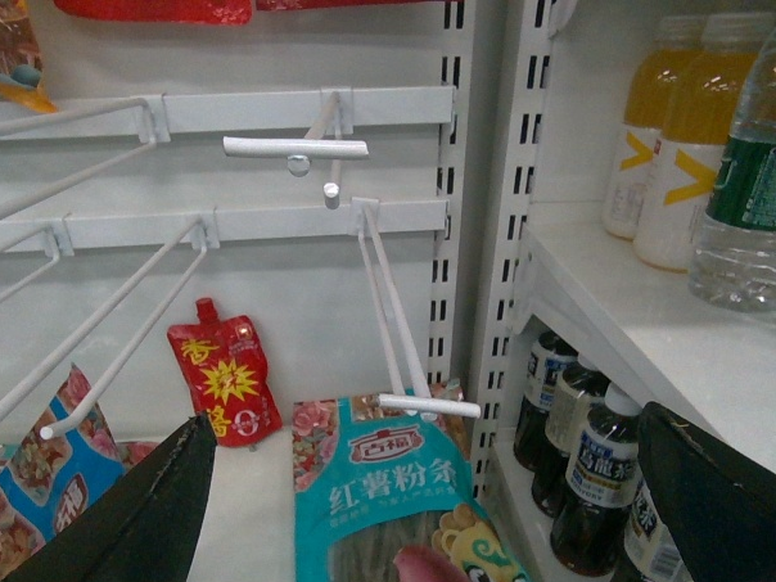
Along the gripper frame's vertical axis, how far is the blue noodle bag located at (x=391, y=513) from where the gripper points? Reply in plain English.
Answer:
Shift 12.0 inches down.
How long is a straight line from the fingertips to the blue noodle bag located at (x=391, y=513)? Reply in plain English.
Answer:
I estimate 15.1 inches.
